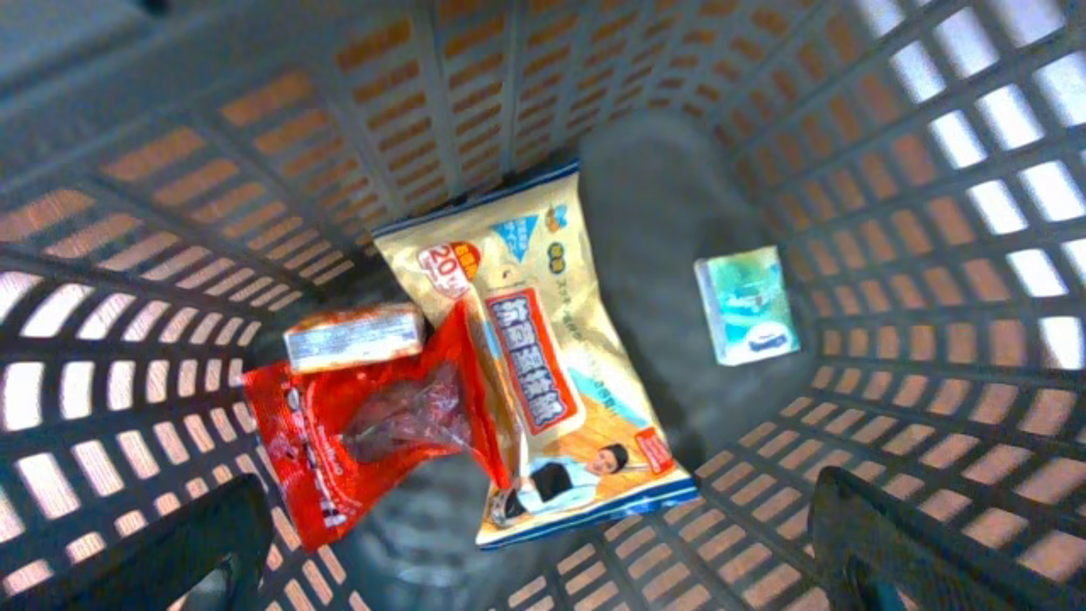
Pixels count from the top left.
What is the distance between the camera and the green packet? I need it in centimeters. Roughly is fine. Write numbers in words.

Thirty-seven centimetres

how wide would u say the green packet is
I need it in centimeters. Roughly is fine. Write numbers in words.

Six centimetres

